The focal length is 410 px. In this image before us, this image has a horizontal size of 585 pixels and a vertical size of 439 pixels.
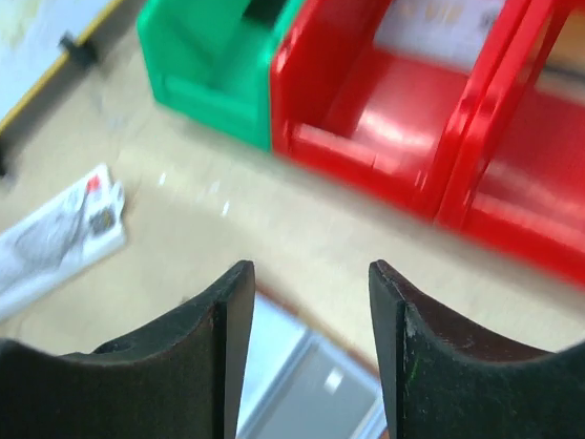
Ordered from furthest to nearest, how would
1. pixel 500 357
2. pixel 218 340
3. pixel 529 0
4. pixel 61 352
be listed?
1. pixel 61 352
2. pixel 529 0
3. pixel 218 340
4. pixel 500 357

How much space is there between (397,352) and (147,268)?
289mm

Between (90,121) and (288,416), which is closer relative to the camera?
(288,416)

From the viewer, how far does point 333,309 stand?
283mm

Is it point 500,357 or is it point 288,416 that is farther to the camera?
point 288,416

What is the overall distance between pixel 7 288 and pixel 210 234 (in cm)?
22.0

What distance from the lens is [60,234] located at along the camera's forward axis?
385 mm

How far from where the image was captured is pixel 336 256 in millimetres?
290

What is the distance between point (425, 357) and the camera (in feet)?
0.242

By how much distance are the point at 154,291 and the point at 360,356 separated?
175mm

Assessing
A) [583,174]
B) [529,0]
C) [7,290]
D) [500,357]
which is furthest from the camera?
[7,290]

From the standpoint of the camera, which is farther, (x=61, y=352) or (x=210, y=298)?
(x=61, y=352)

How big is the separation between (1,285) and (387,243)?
365mm

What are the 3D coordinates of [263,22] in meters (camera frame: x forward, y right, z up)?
(0.351, -0.025, 0.166)

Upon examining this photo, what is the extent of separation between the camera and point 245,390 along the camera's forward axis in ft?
0.933

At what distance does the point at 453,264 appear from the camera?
0.852 ft

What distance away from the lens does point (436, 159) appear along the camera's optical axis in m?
0.214

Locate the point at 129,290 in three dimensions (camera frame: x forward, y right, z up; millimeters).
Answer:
(350, -136, -59)

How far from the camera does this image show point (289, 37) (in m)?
0.248

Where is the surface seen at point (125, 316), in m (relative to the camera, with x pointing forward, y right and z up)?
(0.346, -0.138, -0.080)

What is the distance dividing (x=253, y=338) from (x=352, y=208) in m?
0.115

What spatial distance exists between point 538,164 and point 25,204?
452 millimetres

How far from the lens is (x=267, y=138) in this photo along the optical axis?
0.285m
